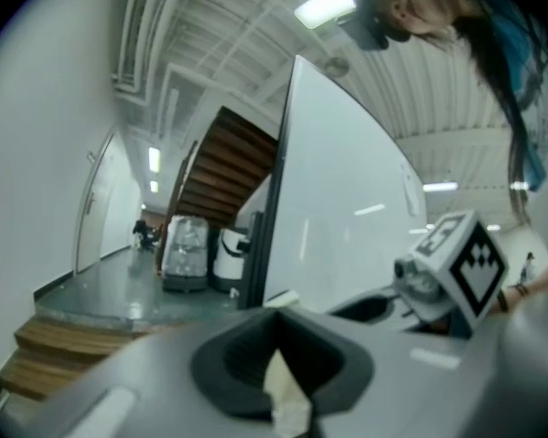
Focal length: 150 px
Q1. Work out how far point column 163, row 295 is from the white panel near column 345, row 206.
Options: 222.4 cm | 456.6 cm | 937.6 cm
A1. 222.4 cm

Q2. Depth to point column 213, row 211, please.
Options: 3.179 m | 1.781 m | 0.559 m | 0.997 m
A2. 3.179 m

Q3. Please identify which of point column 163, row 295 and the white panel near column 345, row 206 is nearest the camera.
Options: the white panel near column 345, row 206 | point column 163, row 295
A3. the white panel near column 345, row 206

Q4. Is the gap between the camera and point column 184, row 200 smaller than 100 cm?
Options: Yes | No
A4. No

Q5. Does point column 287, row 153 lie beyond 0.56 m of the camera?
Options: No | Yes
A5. No

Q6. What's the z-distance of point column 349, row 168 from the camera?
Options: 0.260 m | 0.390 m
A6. 0.390 m

